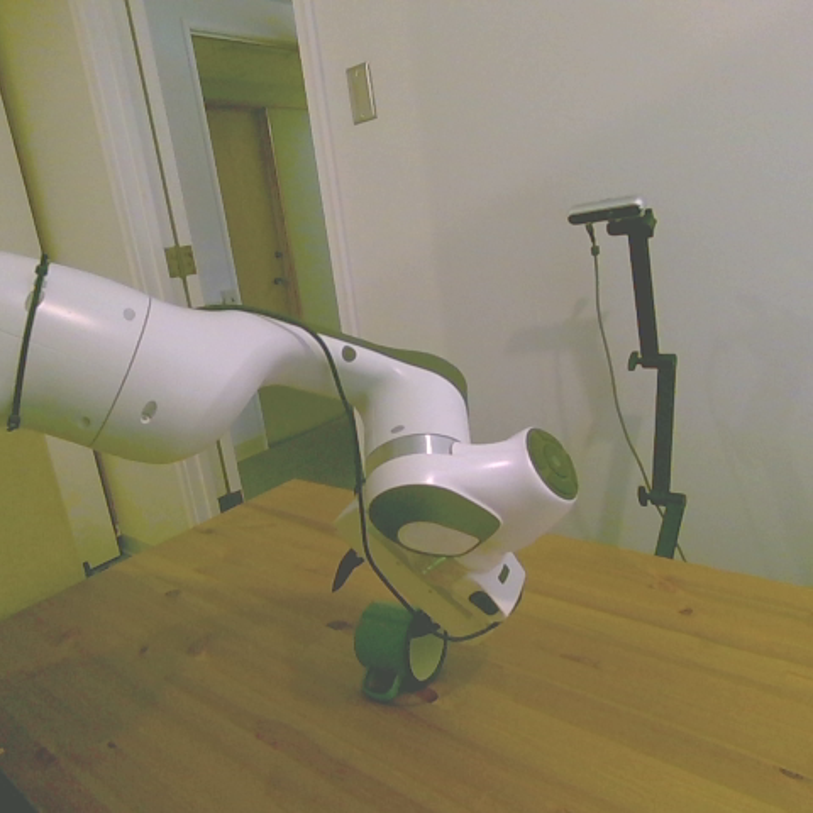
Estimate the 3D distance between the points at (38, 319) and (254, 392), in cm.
14.6
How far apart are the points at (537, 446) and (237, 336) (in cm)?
25.7
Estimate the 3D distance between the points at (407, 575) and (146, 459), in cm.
34.2
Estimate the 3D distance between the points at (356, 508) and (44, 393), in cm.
35.6
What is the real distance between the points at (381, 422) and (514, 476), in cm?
12.0
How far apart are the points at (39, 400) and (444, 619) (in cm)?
46.8
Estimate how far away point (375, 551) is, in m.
0.701
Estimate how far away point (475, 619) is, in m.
0.682
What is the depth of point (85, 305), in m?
0.393
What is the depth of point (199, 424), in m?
0.428
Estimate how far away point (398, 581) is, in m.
0.707
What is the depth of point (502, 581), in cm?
65.2
